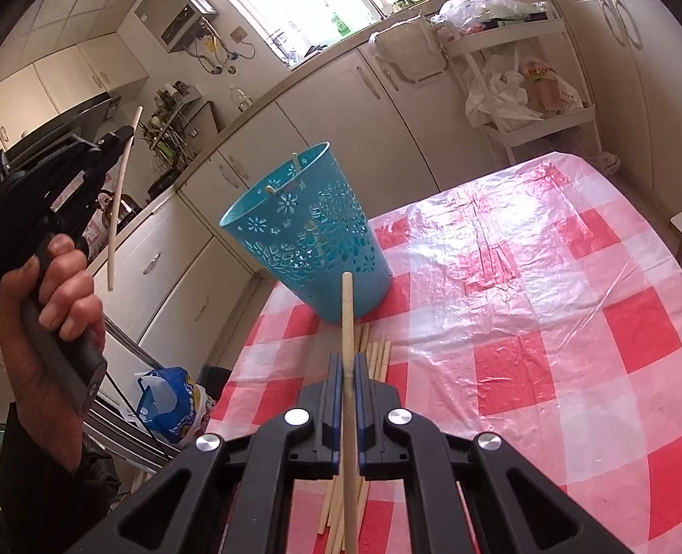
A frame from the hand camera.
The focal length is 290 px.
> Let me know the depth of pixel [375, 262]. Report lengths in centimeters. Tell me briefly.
I'd say 28.5 centimeters.
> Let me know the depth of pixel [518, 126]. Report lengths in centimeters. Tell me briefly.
I'd say 57.3 centimeters.
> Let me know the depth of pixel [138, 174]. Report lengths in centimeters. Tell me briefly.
I'd say 153.8 centimeters.
